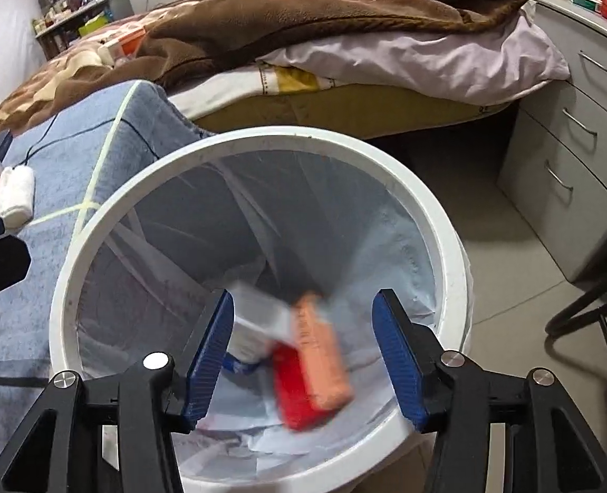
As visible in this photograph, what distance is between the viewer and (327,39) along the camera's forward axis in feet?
1.68

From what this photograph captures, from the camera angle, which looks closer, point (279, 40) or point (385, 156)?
point (385, 156)

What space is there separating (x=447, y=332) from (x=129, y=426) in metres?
0.12

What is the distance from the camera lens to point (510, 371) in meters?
0.52

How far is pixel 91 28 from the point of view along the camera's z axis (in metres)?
1.54

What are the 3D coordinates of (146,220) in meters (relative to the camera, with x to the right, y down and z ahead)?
(-0.121, -0.019, 0.230)

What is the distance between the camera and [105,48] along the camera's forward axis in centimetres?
63.2

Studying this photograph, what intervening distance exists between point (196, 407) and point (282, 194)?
205mm

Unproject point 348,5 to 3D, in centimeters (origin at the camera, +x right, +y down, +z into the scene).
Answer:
(8.9, -45.9, 49.4)

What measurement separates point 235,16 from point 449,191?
0.70 m

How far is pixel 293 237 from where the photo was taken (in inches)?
11.21

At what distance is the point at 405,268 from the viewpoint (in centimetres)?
18.8

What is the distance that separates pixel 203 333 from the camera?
3.55 inches

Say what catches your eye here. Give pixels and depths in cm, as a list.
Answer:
- white carton (257, 321): 25.8 cm
- bin (434, 231): 15.8 cm

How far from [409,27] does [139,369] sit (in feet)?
2.16

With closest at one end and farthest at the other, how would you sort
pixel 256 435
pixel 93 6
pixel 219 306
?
1. pixel 219 306
2. pixel 256 435
3. pixel 93 6

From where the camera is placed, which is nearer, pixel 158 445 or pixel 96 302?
pixel 158 445

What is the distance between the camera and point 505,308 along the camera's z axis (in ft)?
2.00
